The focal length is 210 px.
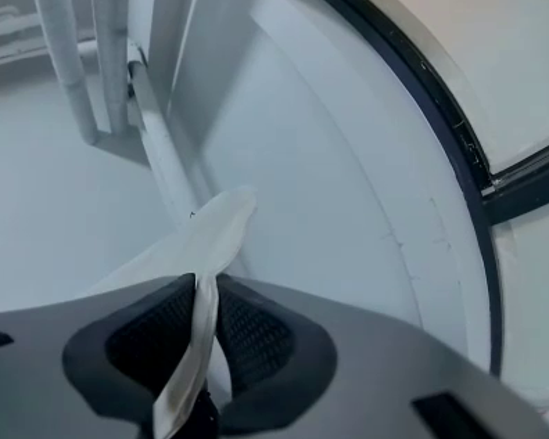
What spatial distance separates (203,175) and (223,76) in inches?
20.30

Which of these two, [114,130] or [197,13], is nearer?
[197,13]

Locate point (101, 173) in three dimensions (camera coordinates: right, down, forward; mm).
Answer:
(-959, -220, 900)

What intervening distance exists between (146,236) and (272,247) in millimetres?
717

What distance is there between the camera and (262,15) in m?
0.345

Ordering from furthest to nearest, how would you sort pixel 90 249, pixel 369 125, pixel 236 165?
pixel 90 249 > pixel 236 165 > pixel 369 125

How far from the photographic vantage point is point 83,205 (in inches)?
32.52

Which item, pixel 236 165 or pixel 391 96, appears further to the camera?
pixel 236 165

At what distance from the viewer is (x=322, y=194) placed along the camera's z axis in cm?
50.4

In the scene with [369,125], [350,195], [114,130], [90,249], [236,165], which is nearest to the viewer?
[369,125]

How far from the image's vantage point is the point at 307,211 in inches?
22.03

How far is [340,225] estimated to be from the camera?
500 millimetres

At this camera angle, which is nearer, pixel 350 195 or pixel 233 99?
pixel 350 195

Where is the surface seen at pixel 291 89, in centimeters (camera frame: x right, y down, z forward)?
(5.4, -28.7, 42.7)

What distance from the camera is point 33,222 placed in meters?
0.649

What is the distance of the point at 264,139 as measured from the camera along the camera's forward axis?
56.3 centimetres

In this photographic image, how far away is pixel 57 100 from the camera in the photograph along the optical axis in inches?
28.90

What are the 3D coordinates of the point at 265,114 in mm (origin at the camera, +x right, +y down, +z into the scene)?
(-13, -276, 517)

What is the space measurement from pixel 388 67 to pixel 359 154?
11.52 inches

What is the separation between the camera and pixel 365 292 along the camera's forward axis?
1.698 ft

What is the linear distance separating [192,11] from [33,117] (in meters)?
1.238

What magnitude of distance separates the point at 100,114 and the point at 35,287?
1.093 meters

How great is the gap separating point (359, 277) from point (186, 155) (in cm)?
90.9
